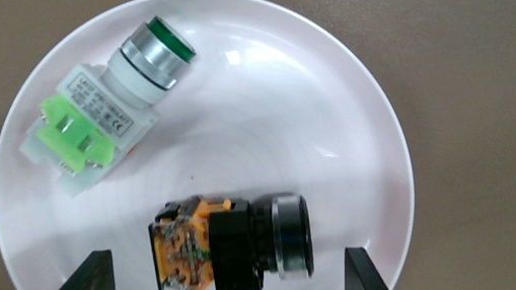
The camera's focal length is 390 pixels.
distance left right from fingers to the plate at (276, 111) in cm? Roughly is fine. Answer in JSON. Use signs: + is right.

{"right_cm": 2}

